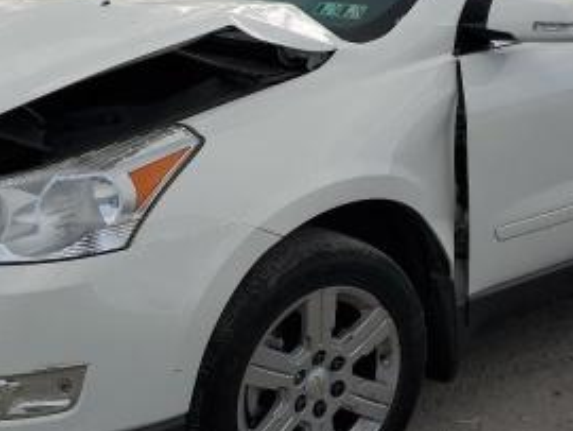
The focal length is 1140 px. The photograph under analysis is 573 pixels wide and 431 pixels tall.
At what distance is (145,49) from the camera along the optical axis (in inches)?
114

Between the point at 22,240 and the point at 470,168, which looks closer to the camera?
the point at 22,240

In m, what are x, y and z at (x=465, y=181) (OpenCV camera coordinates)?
(0.53, -0.10, 3.33)

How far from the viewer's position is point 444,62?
129 inches

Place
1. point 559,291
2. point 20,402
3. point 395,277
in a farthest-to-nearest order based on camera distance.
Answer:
point 559,291
point 395,277
point 20,402

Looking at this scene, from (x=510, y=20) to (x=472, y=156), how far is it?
1.35ft

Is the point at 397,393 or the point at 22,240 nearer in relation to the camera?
the point at 22,240

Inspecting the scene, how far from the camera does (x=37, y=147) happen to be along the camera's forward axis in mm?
2769

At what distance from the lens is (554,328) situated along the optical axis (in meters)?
4.46

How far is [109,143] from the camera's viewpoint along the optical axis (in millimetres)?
2798

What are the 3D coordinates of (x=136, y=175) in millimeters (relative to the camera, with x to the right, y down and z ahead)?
(-351, -96, 2715)

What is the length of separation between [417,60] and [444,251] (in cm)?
57

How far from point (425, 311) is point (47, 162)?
1.25 meters

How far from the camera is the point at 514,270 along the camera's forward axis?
3559 millimetres

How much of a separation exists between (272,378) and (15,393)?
0.66 metres

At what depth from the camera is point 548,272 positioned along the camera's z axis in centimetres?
367

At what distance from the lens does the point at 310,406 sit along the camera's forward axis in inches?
121

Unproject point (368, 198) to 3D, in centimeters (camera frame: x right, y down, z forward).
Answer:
(22, -5, 308)

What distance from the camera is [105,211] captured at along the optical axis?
269cm

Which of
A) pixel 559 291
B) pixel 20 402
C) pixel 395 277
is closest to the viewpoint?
pixel 20 402

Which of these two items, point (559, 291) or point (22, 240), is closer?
point (22, 240)

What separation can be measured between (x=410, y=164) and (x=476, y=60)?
412 mm

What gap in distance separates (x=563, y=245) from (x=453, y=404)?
2.18ft
